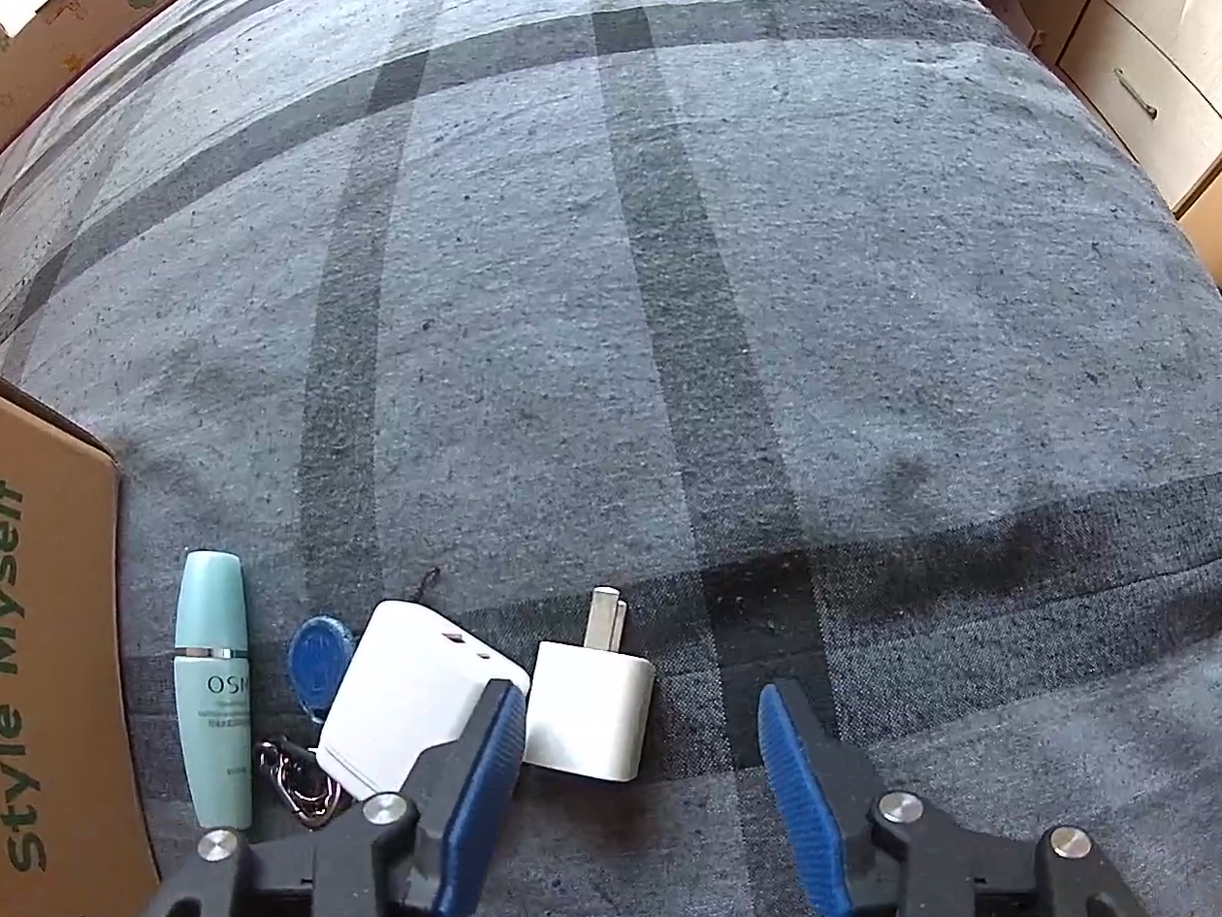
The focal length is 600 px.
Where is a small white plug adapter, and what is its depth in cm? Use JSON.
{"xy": [594, 709], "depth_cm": 12.8}
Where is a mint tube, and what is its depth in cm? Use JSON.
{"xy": [214, 691], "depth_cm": 13.7}
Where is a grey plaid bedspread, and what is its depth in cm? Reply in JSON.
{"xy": [753, 303], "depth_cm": 16.8}
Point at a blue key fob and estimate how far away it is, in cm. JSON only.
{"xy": [318, 654], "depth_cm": 15.1}
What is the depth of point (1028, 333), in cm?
15.7
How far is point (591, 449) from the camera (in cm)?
16.0
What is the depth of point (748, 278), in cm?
17.0
